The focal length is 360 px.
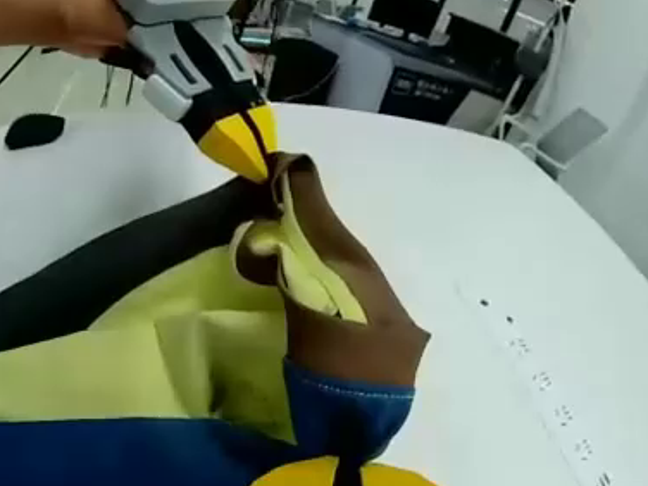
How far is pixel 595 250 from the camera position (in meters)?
0.564

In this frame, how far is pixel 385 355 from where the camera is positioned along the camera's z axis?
0.373ft

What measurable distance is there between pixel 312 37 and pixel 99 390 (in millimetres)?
2838

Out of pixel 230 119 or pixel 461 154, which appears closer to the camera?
pixel 230 119

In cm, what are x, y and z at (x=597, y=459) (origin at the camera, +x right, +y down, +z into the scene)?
(25.9, 19.3, 22.4)

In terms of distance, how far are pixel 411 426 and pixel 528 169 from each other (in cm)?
76.7

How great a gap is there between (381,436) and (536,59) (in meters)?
2.525

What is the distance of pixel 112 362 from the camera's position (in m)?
0.177

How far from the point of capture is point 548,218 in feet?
1.919

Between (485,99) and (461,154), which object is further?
(485,99)

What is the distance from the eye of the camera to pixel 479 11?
298.5 centimetres

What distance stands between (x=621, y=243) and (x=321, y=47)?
2421 mm

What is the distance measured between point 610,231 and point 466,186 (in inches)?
82.52

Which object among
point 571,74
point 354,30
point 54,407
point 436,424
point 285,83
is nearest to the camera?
point 54,407

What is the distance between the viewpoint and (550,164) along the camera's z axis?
1701 mm

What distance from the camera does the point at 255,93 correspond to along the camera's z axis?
226 mm

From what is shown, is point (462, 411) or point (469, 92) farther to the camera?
point (469, 92)

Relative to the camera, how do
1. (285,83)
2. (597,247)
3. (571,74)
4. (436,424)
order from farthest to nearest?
1. (285,83)
2. (571,74)
3. (597,247)
4. (436,424)

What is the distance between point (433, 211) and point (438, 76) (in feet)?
6.166

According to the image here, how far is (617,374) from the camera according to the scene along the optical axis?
319 mm

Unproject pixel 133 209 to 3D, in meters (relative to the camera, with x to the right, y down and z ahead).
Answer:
(-0.187, -0.038, 0.325)

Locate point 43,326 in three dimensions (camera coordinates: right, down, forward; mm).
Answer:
(-194, 50, 192)

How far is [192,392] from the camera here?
17.9 cm
